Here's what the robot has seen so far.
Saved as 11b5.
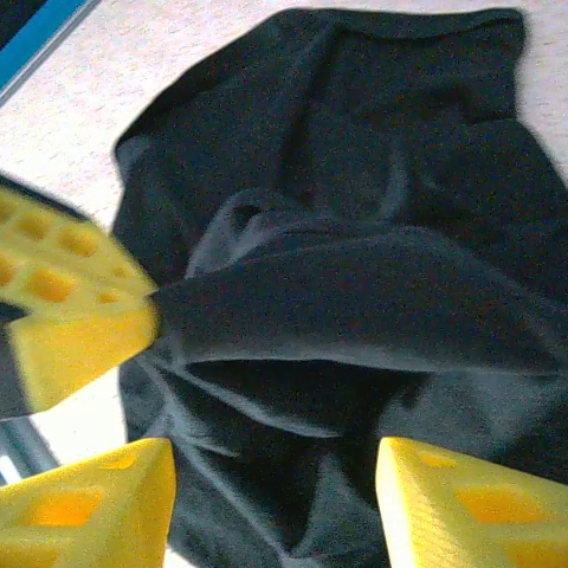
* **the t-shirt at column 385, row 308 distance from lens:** 4.5 inches
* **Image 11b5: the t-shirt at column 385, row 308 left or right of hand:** right
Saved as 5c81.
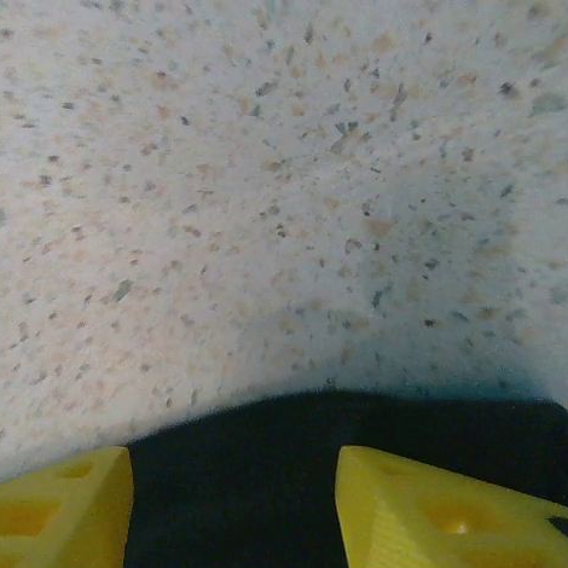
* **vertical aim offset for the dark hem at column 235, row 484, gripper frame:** down 0.8 inches
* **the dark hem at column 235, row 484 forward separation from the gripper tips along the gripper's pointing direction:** 0.6 inches
